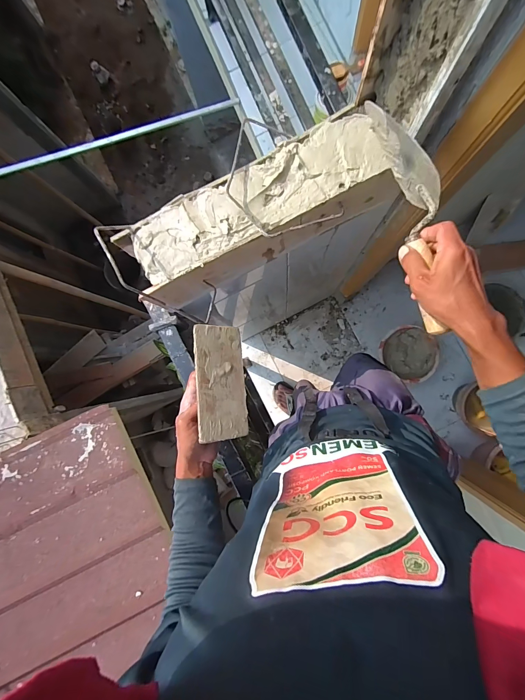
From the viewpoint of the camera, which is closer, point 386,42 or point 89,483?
point 386,42

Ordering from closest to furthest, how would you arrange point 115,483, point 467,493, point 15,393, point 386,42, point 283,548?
point 283,548 → point 386,42 → point 467,493 → point 115,483 → point 15,393

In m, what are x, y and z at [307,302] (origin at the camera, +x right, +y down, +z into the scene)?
(0.217, -0.229, 1.508)

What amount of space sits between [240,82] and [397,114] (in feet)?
5.366

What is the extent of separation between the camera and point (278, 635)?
0.188m

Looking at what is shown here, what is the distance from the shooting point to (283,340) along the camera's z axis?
151.1cm

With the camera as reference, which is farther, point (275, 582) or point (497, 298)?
point (497, 298)

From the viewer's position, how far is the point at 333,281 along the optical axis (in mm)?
1468

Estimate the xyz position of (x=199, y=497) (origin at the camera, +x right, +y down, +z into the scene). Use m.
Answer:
(-0.094, 0.220, 0.462)

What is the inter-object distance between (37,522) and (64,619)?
0.398 meters

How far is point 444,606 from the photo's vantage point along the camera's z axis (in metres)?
0.180

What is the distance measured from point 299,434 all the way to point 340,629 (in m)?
0.376

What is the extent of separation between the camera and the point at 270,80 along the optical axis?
49.86 inches

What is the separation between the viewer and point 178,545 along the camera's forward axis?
443 millimetres

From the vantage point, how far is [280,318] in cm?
151.7

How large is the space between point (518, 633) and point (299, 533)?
0.154 metres

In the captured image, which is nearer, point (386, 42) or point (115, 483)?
point (386, 42)

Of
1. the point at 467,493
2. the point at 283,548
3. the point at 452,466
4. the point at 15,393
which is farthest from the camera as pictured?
the point at 15,393

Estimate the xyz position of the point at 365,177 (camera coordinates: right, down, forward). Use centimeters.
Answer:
(15.7, -26.4, 47.4)

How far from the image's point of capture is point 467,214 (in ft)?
4.061

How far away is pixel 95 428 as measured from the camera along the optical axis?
135.1 centimetres

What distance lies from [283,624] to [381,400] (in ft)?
1.752

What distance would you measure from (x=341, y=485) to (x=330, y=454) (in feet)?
0.228
